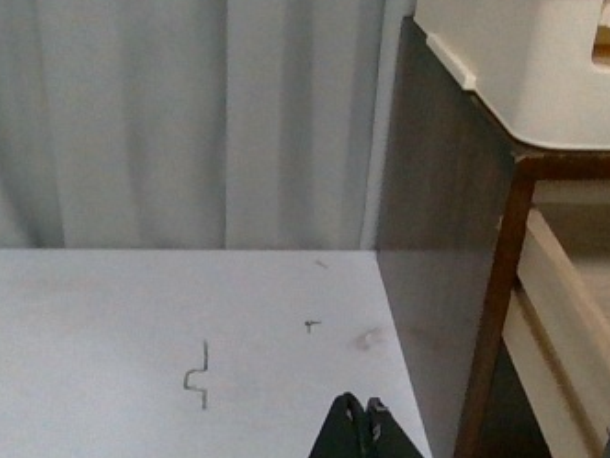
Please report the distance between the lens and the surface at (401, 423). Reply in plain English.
Estimated at 47.9 cm.
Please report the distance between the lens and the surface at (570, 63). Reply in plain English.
Estimated at 31.0 cm.
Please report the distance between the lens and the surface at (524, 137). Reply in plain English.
Estimated at 32.7 cm.
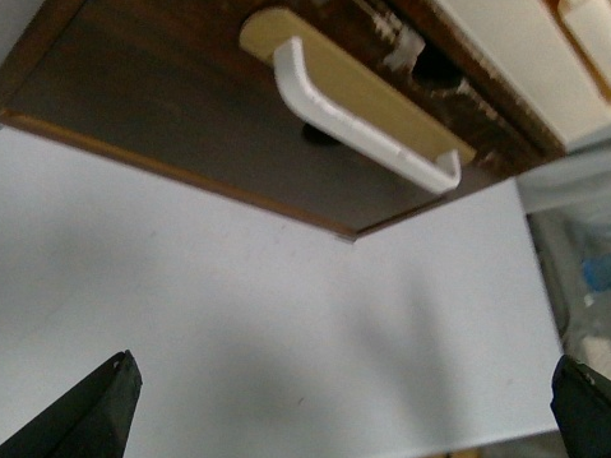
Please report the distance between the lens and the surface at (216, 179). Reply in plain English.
Estimated at 36.7 cm.
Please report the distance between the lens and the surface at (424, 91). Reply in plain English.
Estimated at 28.9 cm.
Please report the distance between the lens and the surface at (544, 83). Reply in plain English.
Estimated at 30.5 cm.
